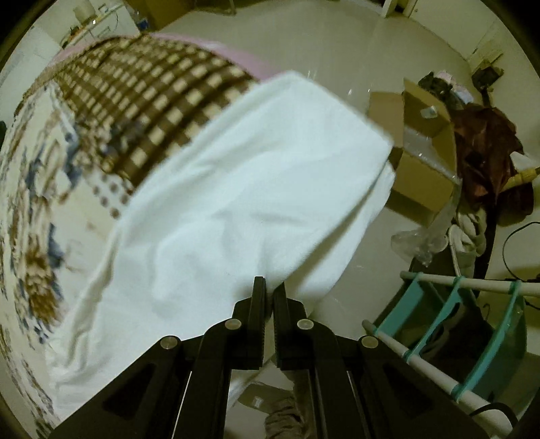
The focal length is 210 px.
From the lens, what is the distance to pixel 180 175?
0.511 ft

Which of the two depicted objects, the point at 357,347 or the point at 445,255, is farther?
the point at 445,255

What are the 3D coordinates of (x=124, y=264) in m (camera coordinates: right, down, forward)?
(-0.141, 0.033, 0.156)

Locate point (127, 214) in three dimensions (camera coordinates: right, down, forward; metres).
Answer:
(-0.135, -0.014, 0.156)

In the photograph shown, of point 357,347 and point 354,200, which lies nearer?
point 357,347

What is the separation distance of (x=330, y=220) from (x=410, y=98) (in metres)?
0.844

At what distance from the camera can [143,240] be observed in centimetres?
15.7

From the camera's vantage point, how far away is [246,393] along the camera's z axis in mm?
563

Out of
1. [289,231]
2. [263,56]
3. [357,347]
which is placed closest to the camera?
[357,347]

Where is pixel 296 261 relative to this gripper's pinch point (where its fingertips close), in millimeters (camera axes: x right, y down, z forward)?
(13, -16, 2)

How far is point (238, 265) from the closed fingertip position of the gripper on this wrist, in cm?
2.9

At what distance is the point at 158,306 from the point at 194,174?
4.58 inches

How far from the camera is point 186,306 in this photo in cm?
14.7

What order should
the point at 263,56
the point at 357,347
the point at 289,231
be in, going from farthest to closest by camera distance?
the point at 263,56, the point at 289,231, the point at 357,347

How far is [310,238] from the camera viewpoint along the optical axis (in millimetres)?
137

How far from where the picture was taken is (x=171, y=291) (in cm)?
15.0

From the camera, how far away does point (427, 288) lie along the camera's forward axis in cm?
51.4

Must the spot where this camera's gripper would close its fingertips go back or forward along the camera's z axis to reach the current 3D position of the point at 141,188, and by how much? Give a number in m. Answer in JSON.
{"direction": "forward", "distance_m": 0.030}

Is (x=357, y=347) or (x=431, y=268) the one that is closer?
(x=357, y=347)

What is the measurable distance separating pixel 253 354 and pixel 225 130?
16.3 cm

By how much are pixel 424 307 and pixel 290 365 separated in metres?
0.679

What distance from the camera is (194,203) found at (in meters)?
0.159

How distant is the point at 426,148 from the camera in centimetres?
68.5

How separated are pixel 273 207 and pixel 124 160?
0.520 feet

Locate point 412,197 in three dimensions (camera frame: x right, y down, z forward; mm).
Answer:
(453, -105, 566)

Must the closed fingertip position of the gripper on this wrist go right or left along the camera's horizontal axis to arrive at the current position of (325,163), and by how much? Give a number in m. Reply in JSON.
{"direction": "right", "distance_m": 0.039}

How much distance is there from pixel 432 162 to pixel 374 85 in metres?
0.610
